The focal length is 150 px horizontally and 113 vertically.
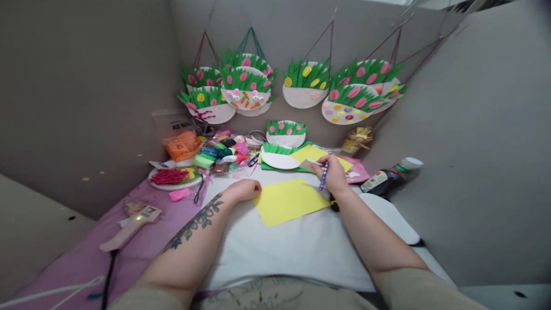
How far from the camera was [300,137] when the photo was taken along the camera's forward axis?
657 millimetres

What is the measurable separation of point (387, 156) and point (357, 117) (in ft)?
0.743

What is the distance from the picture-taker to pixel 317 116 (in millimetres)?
655

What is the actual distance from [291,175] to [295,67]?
46.5 centimetres

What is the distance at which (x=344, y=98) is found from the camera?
0.518 meters

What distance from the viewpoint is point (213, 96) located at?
0.509 metres

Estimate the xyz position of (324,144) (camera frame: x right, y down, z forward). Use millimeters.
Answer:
(228, -66, 712)

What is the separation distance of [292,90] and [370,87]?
24.6 centimetres

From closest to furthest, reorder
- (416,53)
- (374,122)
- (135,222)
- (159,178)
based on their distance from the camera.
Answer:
1. (135,222)
2. (159,178)
3. (416,53)
4. (374,122)

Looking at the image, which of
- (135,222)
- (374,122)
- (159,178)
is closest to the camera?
(135,222)

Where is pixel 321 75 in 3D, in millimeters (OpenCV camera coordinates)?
(146, -338, 482)

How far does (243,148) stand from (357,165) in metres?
0.499

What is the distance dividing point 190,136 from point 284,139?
1.229 feet

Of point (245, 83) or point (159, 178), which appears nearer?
point (159, 178)

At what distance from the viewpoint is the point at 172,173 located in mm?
392

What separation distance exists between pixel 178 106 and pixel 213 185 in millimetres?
419

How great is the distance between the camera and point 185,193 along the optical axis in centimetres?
39.1

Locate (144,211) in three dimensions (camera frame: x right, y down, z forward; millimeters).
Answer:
(-308, 177, 320)

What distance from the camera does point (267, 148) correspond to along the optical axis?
2.028 ft

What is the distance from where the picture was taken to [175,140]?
46.6 cm

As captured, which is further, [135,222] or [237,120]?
[237,120]

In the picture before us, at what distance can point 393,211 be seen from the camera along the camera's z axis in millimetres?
468

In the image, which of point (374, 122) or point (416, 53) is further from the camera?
point (374, 122)
